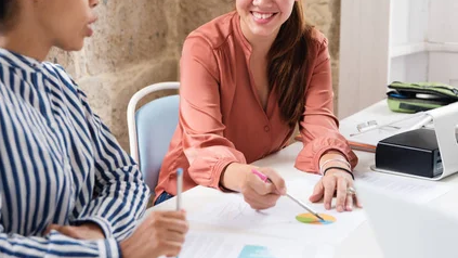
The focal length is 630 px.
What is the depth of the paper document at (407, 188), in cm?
152.1
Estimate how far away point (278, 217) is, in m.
1.28
